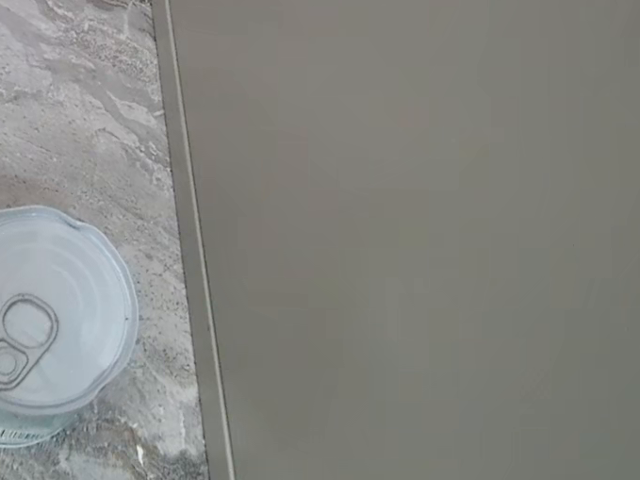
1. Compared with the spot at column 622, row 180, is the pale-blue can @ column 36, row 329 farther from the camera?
Yes
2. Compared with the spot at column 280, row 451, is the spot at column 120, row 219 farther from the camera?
Yes
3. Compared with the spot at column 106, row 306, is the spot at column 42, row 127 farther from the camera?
Yes
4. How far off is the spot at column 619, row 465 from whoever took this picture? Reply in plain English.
Relative to the camera, the spot at column 619, row 465 sits at a depth of 0.156 meters.
